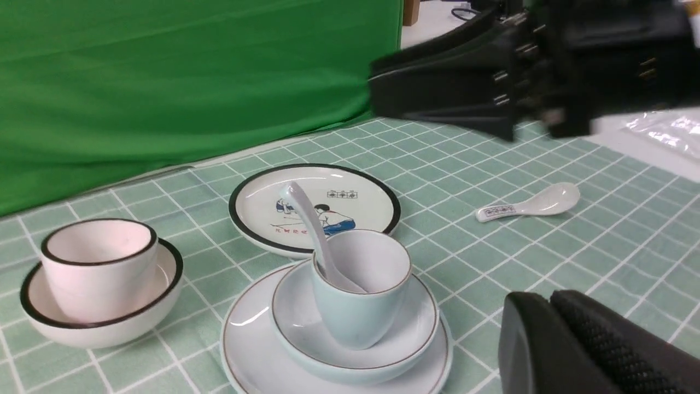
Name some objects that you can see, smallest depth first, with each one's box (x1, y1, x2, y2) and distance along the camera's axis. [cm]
1. white spoon: [279, 181, 366, 293], 32.6 cm
2. white cup with black rim: [40, 218, 158, 323], 33.7 cm
3. white bowl with black rim: [20, 240, 184, 349], 35.7 cm
4. light blue cup: [312, 229, 411, 350], 38.8 cm
5. white bowl with black rim: [270, 260, 440, 386], 40.6 cm
6. white plate with black rim: [229, 164, 401, 259], 59.8 cm
7. white spoon: [475, 182, 580, 223], 62.6 cm

